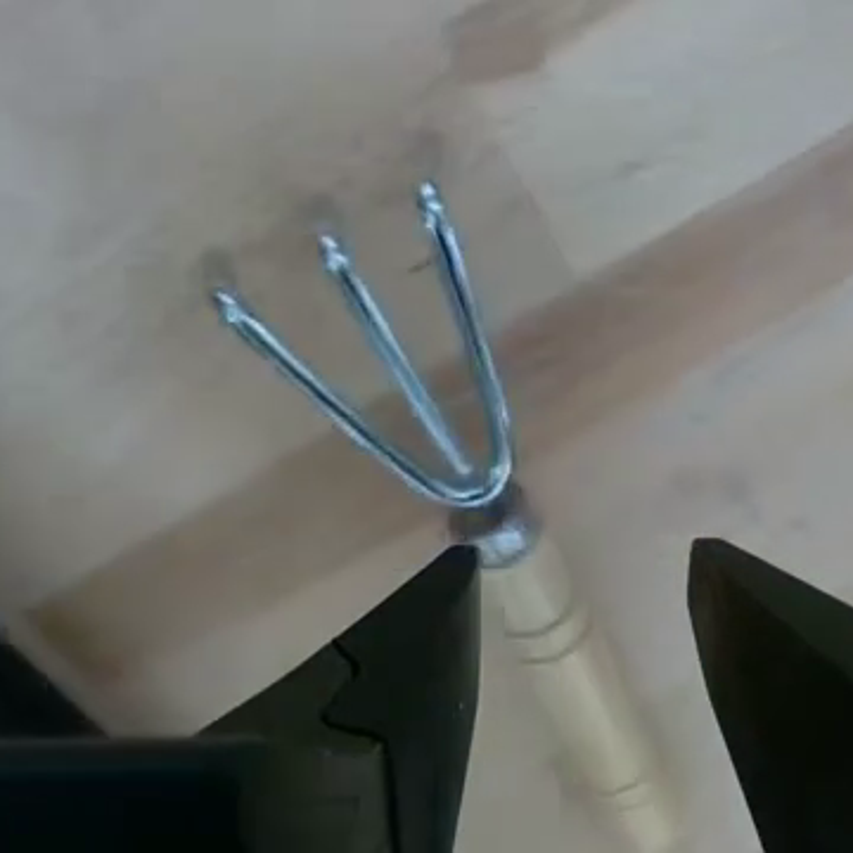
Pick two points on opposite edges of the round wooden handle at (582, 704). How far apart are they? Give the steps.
Physical size ≈ 1.7 cm
Endpoints: (553, 720), (622, 684)
Size in the image = sqrt((622 - 553)^2 + (720 - 684)^2) = 78 px
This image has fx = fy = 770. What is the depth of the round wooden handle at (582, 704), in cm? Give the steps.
Distance from the camera = focal length * physical size / size in the image = 770 * 1.7 / 78 = 16.8 cm
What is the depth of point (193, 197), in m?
0.124
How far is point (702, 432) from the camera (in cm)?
15.5
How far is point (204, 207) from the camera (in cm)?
12.5
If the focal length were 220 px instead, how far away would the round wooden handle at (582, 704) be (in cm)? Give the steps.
Distance from the camera = focal length * physical size / size in the image = 220 * 1.7 / 78 = 4.8 cm
